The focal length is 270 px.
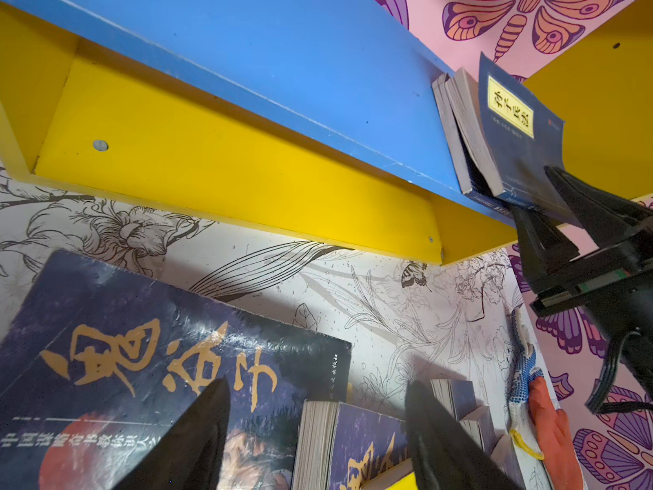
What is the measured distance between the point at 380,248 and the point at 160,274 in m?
0.254

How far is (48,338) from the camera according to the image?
121 mm

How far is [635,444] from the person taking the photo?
1.660 feet

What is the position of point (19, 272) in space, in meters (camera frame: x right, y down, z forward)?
(-0.196, 0.016, 0.167)

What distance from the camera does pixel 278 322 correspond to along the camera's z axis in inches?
7.80

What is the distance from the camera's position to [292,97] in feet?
0.514

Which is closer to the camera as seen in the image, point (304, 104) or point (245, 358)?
point (304, 104)

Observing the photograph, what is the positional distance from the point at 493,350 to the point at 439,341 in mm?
146

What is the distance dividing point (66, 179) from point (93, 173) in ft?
0.054

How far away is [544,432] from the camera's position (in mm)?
428

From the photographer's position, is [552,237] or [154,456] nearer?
[154,456]

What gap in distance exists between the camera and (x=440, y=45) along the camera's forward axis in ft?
1.562

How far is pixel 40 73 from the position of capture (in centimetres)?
16.2

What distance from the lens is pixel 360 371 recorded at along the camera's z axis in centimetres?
29.8

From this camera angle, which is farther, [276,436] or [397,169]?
[397,169]

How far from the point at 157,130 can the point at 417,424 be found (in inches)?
10.90

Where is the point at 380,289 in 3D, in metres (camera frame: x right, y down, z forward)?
(0.068, 0.053, 0.358)
